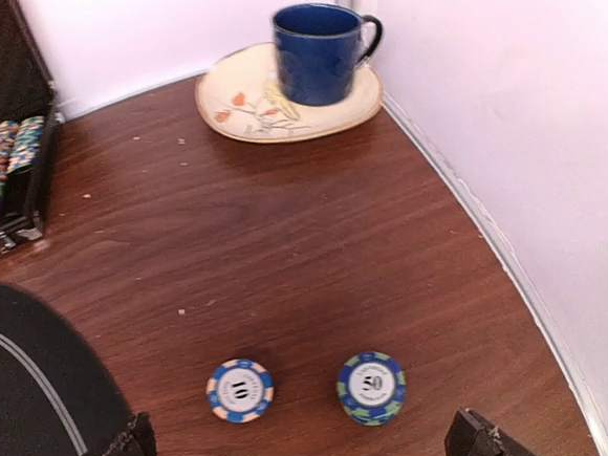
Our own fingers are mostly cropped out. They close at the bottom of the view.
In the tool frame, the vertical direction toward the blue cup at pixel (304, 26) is up.
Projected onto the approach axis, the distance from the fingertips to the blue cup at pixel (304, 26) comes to 327 mm.
